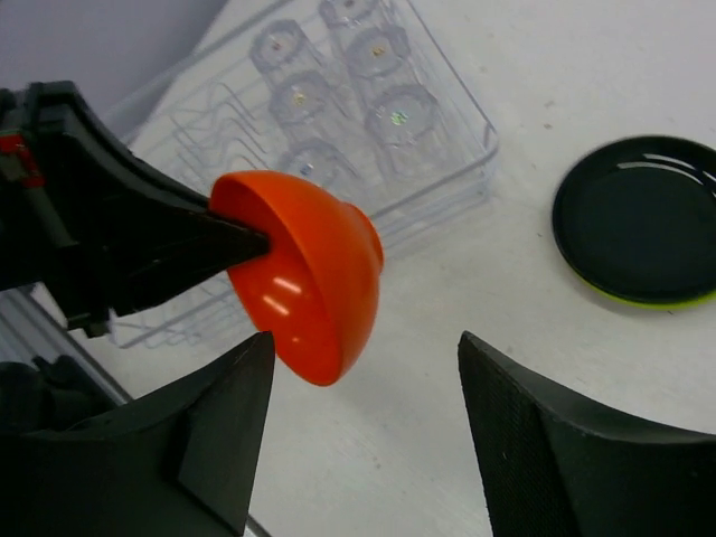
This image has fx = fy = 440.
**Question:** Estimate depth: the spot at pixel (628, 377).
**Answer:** approximately 13.9 inches

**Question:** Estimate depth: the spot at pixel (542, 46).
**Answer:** approximately 18.7 inches

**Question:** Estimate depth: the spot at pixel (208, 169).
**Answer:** approximately 23.6 inches

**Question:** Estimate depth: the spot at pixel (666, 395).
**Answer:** approximately 13.4 inches

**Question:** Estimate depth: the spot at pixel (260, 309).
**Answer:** approximately 9.9 inches

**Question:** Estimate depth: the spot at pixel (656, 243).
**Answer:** approximately 14.0 inches

